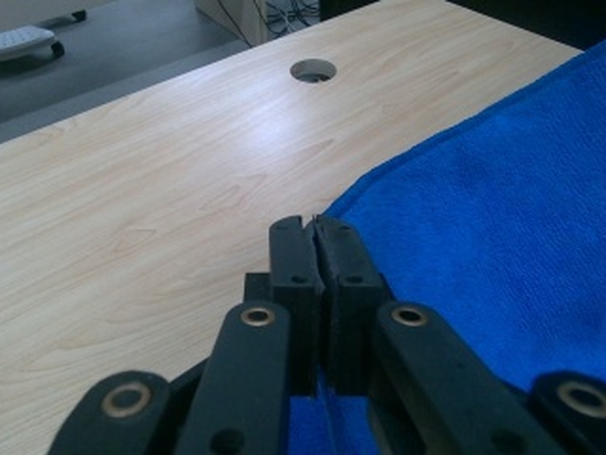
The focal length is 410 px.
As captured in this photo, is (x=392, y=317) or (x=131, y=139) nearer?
(x=392, y=317)

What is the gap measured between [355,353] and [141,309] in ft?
0.671

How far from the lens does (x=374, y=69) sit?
17.51 inches

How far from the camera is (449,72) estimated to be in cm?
43.9

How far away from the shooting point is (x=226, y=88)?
1.373 ft

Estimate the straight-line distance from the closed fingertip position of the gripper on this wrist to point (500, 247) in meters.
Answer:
0.153

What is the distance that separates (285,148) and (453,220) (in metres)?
0.183

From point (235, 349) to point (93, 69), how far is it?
1.816 m

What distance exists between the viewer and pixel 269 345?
0.066 meters

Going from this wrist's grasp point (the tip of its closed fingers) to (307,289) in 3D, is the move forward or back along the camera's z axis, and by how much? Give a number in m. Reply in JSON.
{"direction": "back", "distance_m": 0.031}

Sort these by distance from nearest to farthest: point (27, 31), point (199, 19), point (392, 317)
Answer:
point (392, 317), point (27, 31), point (199, 19)

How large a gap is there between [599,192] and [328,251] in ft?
0.613

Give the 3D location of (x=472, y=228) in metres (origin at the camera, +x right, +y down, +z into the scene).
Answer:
(0.086, 0.000, 0.218)

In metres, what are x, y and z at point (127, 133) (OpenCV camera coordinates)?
(-0.163, -0.087, 0.369)

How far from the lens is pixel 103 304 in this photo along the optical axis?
25.4 centimetres

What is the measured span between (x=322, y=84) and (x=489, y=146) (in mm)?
247

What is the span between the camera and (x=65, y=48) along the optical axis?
1.660 m

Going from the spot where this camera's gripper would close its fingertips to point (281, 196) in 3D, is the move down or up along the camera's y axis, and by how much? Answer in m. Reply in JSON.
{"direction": "up", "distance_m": 0.032}

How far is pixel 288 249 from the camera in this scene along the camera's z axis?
0.104 meters

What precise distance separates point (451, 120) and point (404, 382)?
36.4 centimetres

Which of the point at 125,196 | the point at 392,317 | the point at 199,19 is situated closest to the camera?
the point at 392,317

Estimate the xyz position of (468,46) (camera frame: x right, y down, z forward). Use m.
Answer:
(0.185, -0.204, 0.477)

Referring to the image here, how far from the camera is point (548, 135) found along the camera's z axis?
216 millimetres

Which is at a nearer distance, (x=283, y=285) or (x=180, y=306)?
(x=283, y=285)

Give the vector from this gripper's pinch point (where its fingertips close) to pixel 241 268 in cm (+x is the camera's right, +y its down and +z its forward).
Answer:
(-4.1, 2.0, 16.1)

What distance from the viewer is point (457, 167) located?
20.6cm

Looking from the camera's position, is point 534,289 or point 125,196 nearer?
point 534,289
